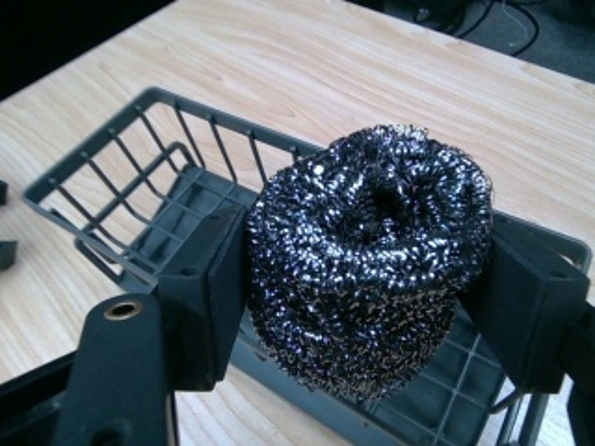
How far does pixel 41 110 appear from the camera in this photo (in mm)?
416

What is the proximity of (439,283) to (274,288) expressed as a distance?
32mm

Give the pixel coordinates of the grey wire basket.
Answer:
(114, 175)

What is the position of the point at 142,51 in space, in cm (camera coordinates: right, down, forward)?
(-17.0, -19.0, 45.4)

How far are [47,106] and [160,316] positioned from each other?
1.444 feet

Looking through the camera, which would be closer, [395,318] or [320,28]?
[395,318]

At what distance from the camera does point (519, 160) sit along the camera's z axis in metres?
0.29

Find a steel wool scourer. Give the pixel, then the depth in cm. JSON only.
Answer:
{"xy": [370, 259], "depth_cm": 7.3}

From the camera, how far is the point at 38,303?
0.29m

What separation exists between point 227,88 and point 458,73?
0.21 meters

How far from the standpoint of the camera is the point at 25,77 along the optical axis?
57.0 cm

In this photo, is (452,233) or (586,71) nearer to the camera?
(452,233)

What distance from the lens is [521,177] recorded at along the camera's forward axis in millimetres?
280

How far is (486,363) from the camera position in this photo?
0.609ft

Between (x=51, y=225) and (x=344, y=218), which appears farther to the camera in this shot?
(x=51, y=225)

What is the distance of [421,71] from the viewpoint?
0.36 meters

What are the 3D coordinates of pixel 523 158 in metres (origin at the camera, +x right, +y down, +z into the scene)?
(0.167, -0.047, 0.289)

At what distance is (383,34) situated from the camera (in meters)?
0.40

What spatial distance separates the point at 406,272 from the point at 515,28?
5.450 ft
